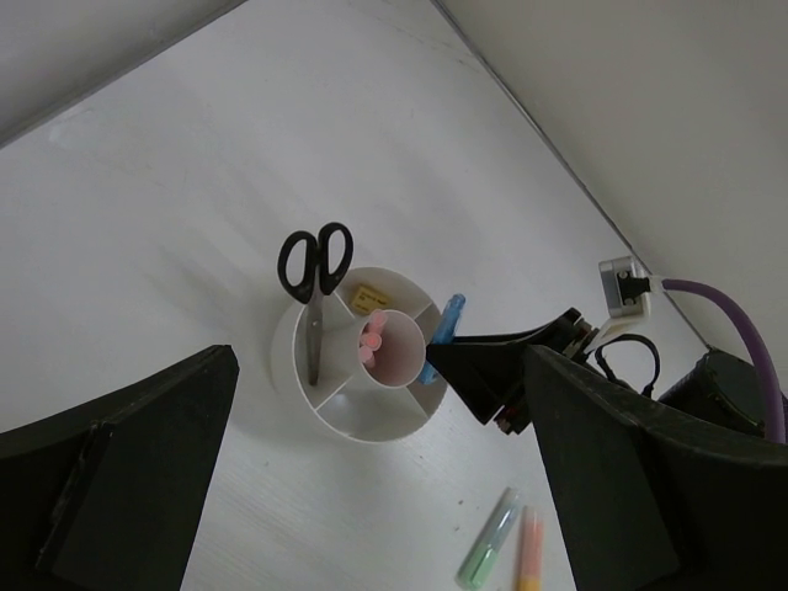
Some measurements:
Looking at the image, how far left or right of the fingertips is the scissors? Close to 55 millimetres to the left.
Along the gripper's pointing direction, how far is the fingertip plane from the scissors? Approximately 165 millimetres.
